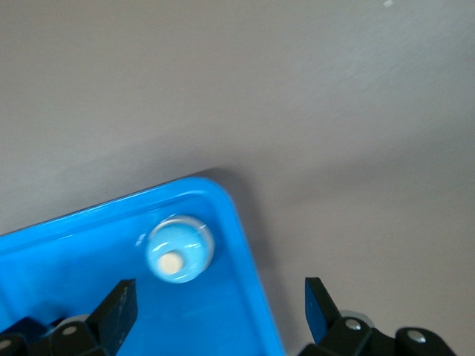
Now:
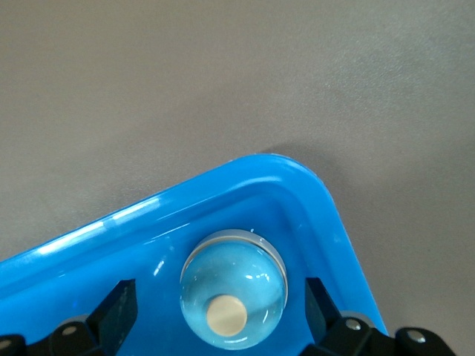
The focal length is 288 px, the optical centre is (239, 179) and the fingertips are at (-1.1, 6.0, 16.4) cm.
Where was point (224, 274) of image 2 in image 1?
[172, 242]
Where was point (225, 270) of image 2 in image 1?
[173, 240]
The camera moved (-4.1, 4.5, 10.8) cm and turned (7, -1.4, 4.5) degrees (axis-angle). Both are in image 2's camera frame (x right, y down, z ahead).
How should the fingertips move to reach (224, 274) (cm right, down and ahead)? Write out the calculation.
In image 1: (172, 242)
Lens distortion: small
Corrected for the turn = (172, 242) rotated by (-7, 1.4, -4.5) degrees = (184, 285)
Shift in x = 184 - 224 = -40 px
Pixels from centre = 184 - 239 = -55 px
Depth = (focal length × move right - pixels from centre × move ahead) / shift = (288 × (-4.1) - (-55) × 10.8) / (-40) = (-1180.8 - (-594)) / (-40) = -586.8 / (-40) = 14.7 cm
Right of the camera = (x - centre x) × depth / focal length = (224 - 239) × 14.7 / 288 = -0.8 cm
Down from the camera = (y - centre y) × depth / focal length = (274 - 179) × 14.7 / 288 = 4.8 cm
Offset = (right, down, depth) - fingertips = (-0.8, 4.8, 14.7) - (-1.1, 6.0, 16.4) = (0.3, -1.2, -1.7) cm
Would the fingertips close on that exact spot? maybe
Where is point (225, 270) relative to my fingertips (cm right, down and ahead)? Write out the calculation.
In image 1: (173, 240)
Lens distortion: small
Corrected for the turn = (173, 240) rotated by (-7, 1.4, -4.5) degrees = (185, 282)
Shift in x = 185 - 225 = -40 px
Pixels from centre = 185 - 239 = -54 px
Depth = (focal length × move right - pixels from centre × move ahead) / shift = (288 × (-4.1) - (-54) × 10.8) / (-40) = (-1180.8 - (-583.2)) / (-40) = -597.6 / (-40) = 14.9 cm
Right of the camera = (x - centre x) × depth / focal length = (225 - 239) × 14.9 / 288 = -0.7 cm
Down from the camera = (y - centre y) × depth / focal length = (270 - 179) × 14.9 / 288 = 4.7 cm
Offset = (right, down, depth) - fingertips = (-0.7, 4.7, 14.9) - (-1.1, 6.0, 16.4) = (0.4, -1.3, -1.5) cm
Would the fingertips close on that exact spot? maybe
